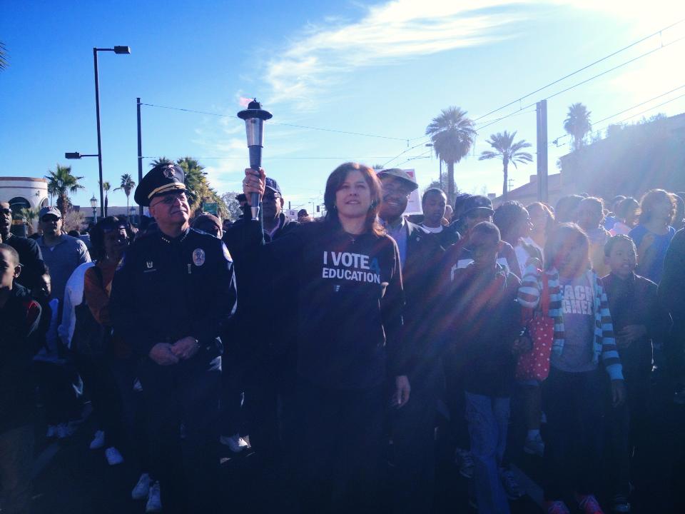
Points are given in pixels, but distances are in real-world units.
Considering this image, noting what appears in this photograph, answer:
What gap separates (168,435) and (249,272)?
4.04 ft

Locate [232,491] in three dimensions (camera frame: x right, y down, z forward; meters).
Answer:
(-0.89, 1.90, 3.98)

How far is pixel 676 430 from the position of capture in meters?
5.06

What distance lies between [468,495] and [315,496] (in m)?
1.82

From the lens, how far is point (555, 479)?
344cm

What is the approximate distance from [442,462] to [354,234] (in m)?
2.62

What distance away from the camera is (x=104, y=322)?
4121mm

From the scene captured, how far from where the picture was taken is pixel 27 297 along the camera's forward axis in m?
3.10

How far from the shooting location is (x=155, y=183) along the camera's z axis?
339 cm

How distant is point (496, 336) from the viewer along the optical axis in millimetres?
3266

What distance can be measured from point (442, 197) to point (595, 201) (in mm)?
1682

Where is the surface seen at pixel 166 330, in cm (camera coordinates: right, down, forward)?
(-114, 48, 320)

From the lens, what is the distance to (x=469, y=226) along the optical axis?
4.55 meters

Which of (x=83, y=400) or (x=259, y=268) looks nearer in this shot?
(x=259, y=268)

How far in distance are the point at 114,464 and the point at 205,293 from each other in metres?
2.39

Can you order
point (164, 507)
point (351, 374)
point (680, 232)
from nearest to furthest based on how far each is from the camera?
point (351, 374) → point (164, 507) → point (680, 232)

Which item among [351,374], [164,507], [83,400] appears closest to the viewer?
[351,374]

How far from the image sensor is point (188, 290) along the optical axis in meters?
3.25

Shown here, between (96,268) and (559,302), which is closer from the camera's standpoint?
(559,302)

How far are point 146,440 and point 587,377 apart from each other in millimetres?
3277

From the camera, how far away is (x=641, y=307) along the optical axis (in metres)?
3.92

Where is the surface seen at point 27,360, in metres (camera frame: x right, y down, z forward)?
(-1.93, 0.63, 3.02)
